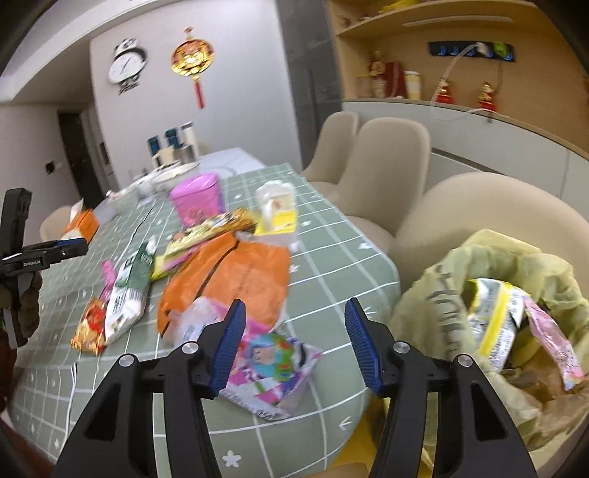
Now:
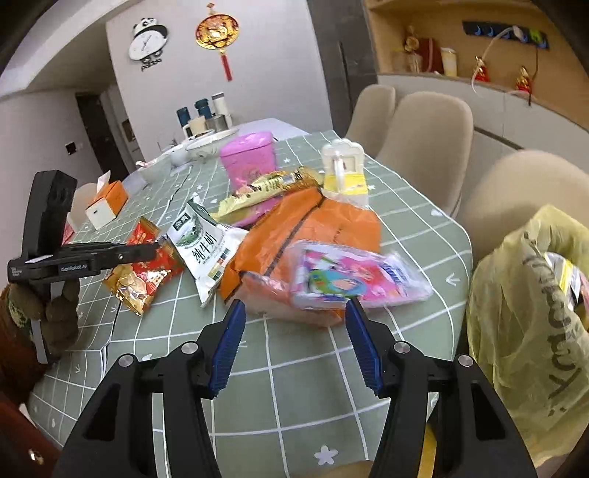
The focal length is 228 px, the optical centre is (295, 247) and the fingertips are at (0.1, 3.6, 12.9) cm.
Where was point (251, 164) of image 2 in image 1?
[196, 206]
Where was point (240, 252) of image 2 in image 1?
[166, 294]
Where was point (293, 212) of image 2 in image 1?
[212, 256]
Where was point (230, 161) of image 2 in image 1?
[178, 203]
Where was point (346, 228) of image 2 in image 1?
[258, 268]
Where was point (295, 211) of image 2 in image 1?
[213, 255]
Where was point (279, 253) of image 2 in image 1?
[198, 293]
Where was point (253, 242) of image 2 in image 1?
[176, 285]
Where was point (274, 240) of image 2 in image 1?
[194, 282]
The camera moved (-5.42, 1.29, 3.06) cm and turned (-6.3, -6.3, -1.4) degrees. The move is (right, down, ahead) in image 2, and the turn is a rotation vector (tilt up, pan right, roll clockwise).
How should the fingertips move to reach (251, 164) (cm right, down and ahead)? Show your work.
Match in image 1: (196, 206)
Lens distortion: too large to triangulate
Depth ≈ 31.0 cm
Right of the camera ≈ -6.2 cm
Down from the camera ≈ -11.9 cm
From the fingertips = (right, down, depth) − fingertips = (-6.2, -11.9, 31.0) − (0.1, 3.6, 12.9) = (-6.3, -15.5, 18.1) cm
Between the fingers? no
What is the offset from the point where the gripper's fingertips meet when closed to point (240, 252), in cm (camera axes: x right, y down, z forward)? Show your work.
Match in image 1: (166, 294)
Lens distortion: too large to triangulate
Depth ≈ 17.6 cm
Right of the camera = (x − centre x) × depth ÷ focal length = (240 − 295) × 17.6 ÷ 228 = -4.2 cm
Down from the camera = (y − centre y) × depth ÷ focal length = (252 − 247) × 17.6 ÷ 228 = 0.4 cm
From the fingertips = (right, down, depth) − fingertips = (-4.2, 0.4, 17.6) − (0.1, 3.6, 12.9) = (-4.3, -3.2, 4.7) cm
Between the fingers? no
